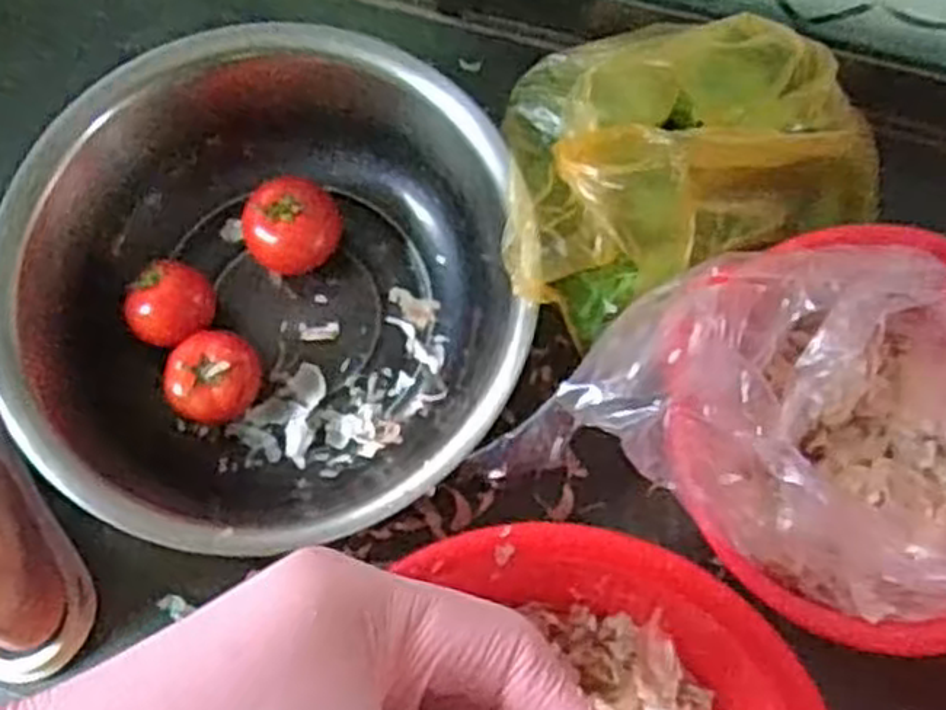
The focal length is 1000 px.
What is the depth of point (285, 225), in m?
0.737
